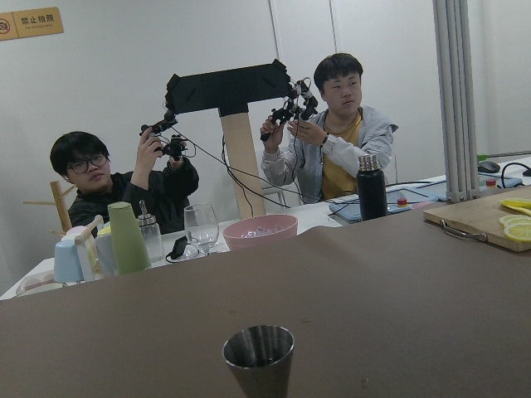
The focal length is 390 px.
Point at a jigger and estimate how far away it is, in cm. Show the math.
Location: (259, 352)
Edge pixels: (226, 361), (290, 361)
Size in pixels = 290 − 226 = 64 px
Actual size ≈ 4.2 cm
Depth = focal length × actual size / size in pixels = 390 × 4.2 / 64 = 25.6 cm
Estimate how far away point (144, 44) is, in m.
2.462
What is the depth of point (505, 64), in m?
2.497
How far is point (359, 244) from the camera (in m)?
0.724
